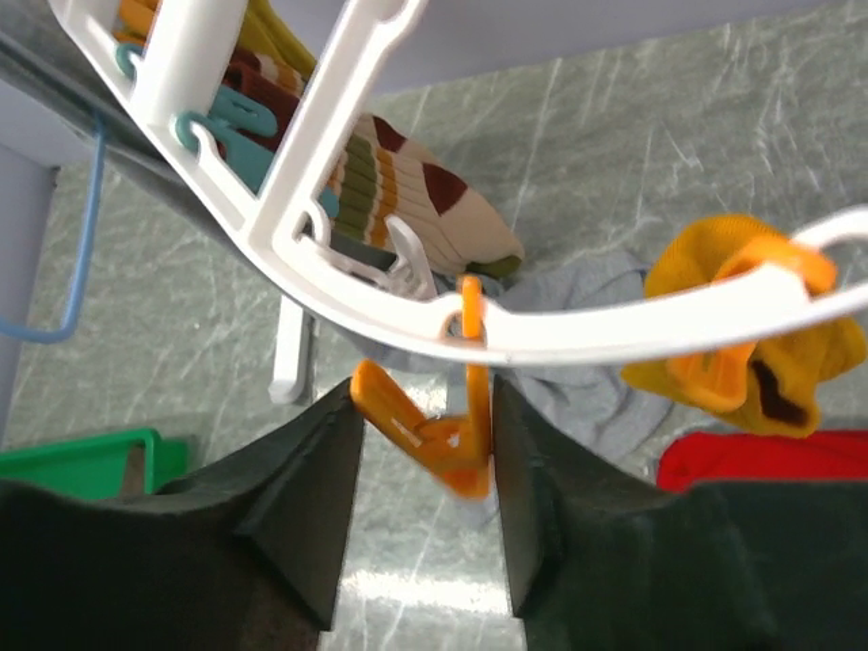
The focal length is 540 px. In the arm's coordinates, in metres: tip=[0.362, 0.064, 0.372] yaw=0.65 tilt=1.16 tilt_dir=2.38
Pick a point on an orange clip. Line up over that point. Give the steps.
Orange clip: pixel (450, 446)
Where the gripper would land: (425, 388)
Offset right in the image ≈ 0.009 m
Offset up in the image ≈ -0.016 m
Image right, in the arm's axes = (cos(yaw), sin(yaw)) = (cos(0.65), sin(0.65)) = (0.796, 0.605)
Image up, in the arm's axes = (-sin(yaw), cos(yaw)) = (-0.605, 0.796)
Move = offset right * image right + offset up * image up = 0.009 * (0.796, 0.605) + (-0.016) * (-0.605, 0.796) = (0.017, -0.007) m
Target = tip + move = (0.362, 0.064) + (0.017, -0.007) = (0.379, 0.057) m
Distance to move = sqrt(0.017^2 + (-0.007)^2) = 0.018 m
Lined up to begin with (within 0.02 m)? 0.018 < 0.02, so yes
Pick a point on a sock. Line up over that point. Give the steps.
Sock: pixel (827, 455)
Where the gripper would land: (425, 388)
Offset right in the image ≈ 0.171 m
Offset up in the image ≈ -0.017 m
Image right, in the arm's axes = (cos(yaw), sin(yaw)) = (cos(0.65), sin(0.65)) = (0.796, 0.605)
Image up, in the arm's axes = (-sin(yaw), cos(yaw)) = (-0.605, 0.796)
Move = offset right * image right + offset up * image up = 0.171 * (0.796, 0.605) + (-0.017) * (-0.605, 0.796) = (0.146, 0.090) m
Target = tip + move = (0.362, 0.064) + (0.146, 0.090) = (0.508, 0.154) m
Distance to move = sqrt(0.146^2 + 0.090^2) = 0.172 m
Lined up to begin with (within 0.02 m)? 0.172 >= 0.02, so no
